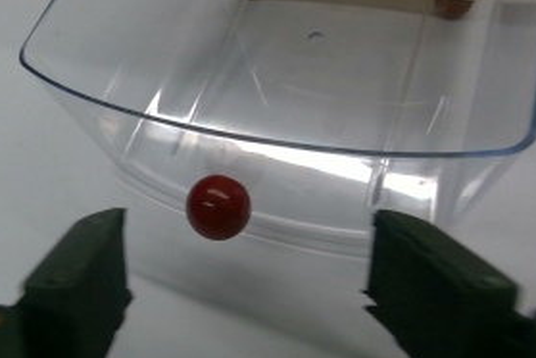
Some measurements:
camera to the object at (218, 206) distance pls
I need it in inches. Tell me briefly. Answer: That's 4.2 inches.
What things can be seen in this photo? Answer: A clear plastic bin, a shiny red ball, dark gripper fingers, and a partly visible brownish object
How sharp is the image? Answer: Somewhat soft and grainy
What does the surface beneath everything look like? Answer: Plain, smooth and whitish
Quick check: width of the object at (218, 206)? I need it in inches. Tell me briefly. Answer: 0.6 inches or so.
